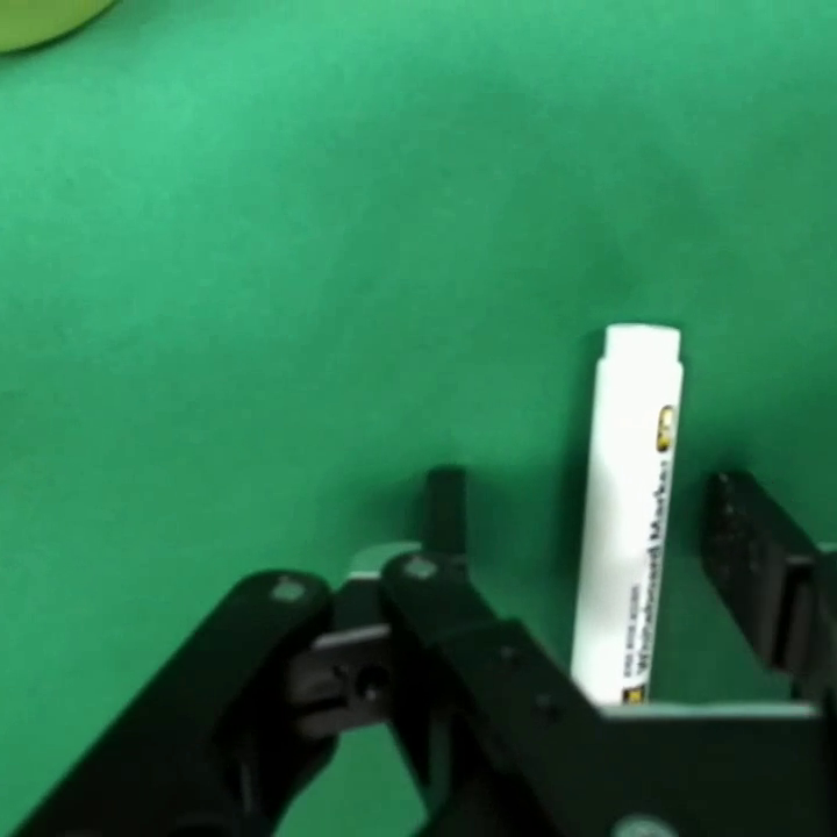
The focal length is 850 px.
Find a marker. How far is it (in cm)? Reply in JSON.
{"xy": [629, 513], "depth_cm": 15.2}
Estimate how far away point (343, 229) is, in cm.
15.1
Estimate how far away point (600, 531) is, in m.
0.155
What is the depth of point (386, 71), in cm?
14.4
